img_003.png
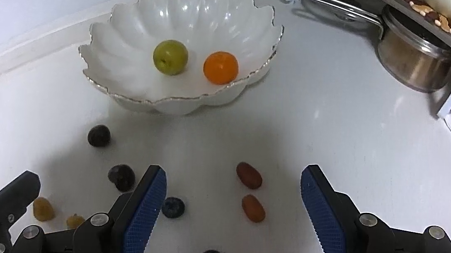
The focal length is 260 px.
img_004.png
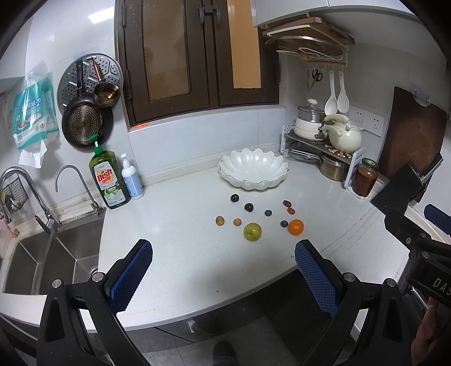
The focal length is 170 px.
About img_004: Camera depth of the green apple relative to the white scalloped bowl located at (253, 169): closer.
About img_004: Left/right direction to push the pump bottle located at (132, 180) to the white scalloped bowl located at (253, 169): right.
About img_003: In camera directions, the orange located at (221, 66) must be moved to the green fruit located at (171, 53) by 67 mm to the left, 19 mm up and 3 mm forward.
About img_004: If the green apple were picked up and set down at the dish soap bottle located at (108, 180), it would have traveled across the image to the left.
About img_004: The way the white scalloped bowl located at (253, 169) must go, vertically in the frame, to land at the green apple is down.
